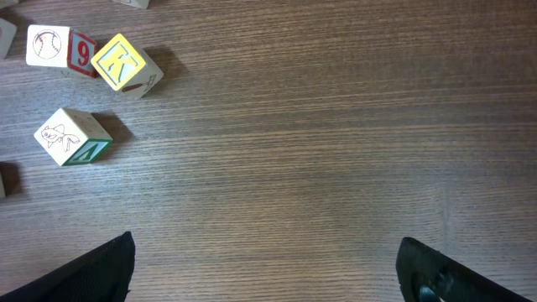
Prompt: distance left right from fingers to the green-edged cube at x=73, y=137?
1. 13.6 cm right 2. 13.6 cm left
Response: 2. 13.6 cm left

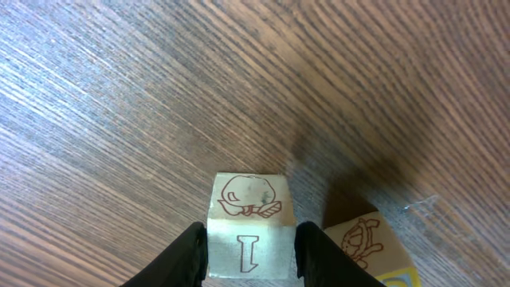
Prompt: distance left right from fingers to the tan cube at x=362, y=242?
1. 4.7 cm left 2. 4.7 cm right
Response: 2. 4.7 cm right

